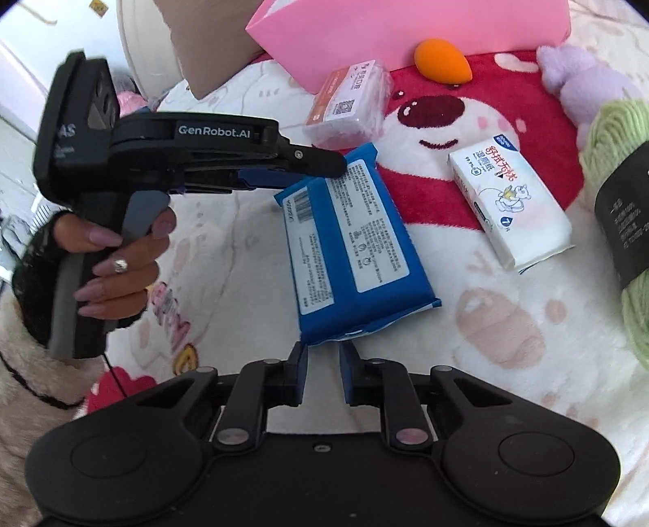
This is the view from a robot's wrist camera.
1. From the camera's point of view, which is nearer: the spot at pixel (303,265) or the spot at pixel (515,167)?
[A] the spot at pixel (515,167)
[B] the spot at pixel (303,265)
A
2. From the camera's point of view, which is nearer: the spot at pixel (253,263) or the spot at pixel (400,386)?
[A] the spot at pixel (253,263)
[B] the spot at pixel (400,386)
B
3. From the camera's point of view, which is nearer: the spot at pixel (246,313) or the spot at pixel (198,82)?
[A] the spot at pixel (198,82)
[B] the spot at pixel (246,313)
B
